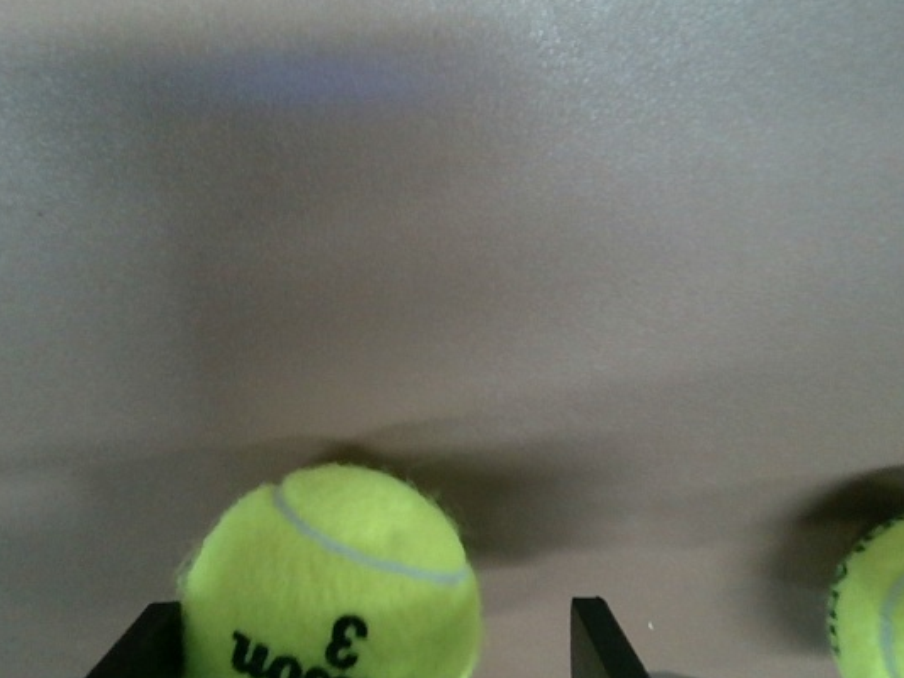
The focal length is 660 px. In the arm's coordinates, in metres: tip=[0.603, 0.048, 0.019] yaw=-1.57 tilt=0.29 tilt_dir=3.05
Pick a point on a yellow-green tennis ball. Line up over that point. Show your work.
Yellow-green tennis ball: at (336, 628)
Spot straight below the gripper: (378, 612)
Offset right in the image: about -0.004 m
Offset up in the image: about 0.028 m, after correcting for the viewing angle (in raw pixels, the point is below the landing spot)
Image right, in the arm's axes = (cos(yaw), sin(yaw)) = (cos(-1.57), sin(-1.57)) = (0.001, -1.000)
Image up, in the arm's axes = (-sin(yaw), cos(yaw)) = (1.000, 0.001)
Move = offset right * image right + offset up * image up = -0.004 * (0.001, -1.000) + 0.028 * (1.000, 0.001) = (0.028, 0.004) m
Target = tip + move = (0.603, 0.048) + (0.028, 0.004) = (0.631, 0.052) m
Distance to move = sqrt(0.028^2 + 0.004^2) = 0.028 m
Already lined up (within 0.02 m)? 0.028 >= 0.02, so no
